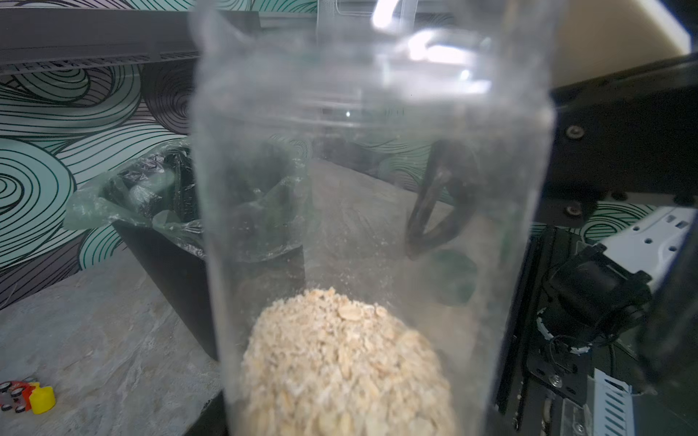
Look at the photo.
Input: Pixel (494, 414) — depth? Give it in cm.
Output: 5.7
Input: Pixel (161, 160) — depth? Give it in cm.
Output: 30.8
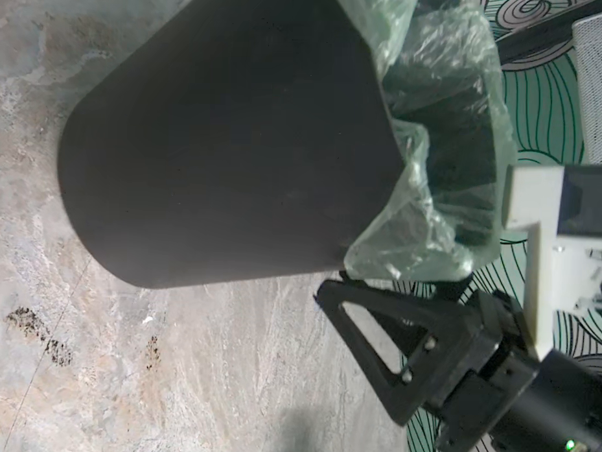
Input: Pixel (297, 392) — depth? Give it in cm.
Output: 52.3
Input: Pixel (505, 59) — depth? Give it in cm.
Output: 84.2
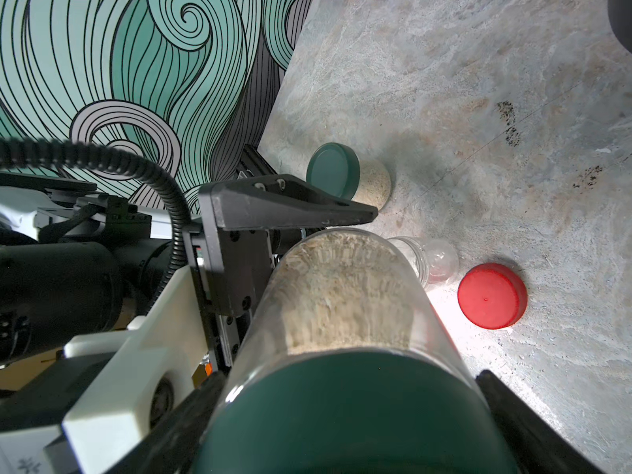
Input: Pixel (496, 370) — depth? Give it in cm.
Output: 30.0
Input: Pixel (521, 274) — depth? Give it in cm.
Output: 28.4
